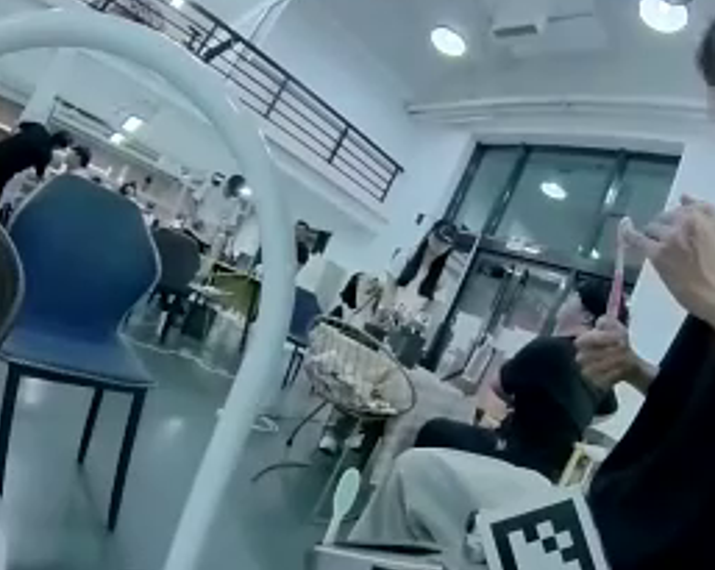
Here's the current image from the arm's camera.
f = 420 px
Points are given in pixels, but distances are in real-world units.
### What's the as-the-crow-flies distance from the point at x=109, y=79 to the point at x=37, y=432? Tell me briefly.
roughly 5.25 meters

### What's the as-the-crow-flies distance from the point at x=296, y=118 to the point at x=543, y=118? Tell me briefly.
roughly 3.45 meters

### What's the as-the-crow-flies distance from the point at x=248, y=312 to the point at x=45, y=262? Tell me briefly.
roughly 3.06 meters

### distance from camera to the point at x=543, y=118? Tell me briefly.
Around 5.36 meters.

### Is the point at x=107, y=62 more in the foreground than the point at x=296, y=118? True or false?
True.

